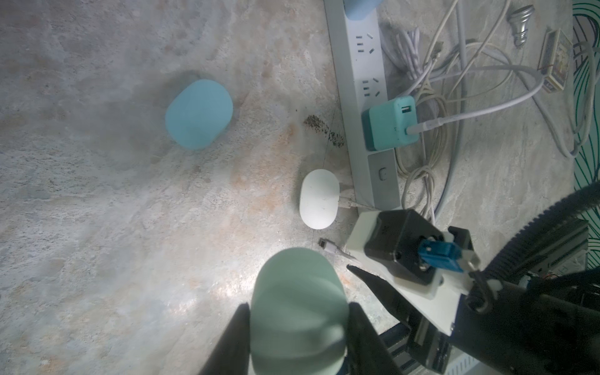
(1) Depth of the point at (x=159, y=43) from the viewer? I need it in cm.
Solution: About 18.6 centimeters
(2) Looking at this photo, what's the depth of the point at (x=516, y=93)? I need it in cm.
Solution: About 37.8 centimeters
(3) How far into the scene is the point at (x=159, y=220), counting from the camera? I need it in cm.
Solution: About 19.4 centimeters
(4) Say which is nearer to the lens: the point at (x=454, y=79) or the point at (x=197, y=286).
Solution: The point at (x=197, y=286)
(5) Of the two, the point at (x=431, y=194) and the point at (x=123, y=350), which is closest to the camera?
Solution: The point at (x=123, y=350)
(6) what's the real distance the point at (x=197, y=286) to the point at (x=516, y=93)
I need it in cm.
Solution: About 58.1 centimeters
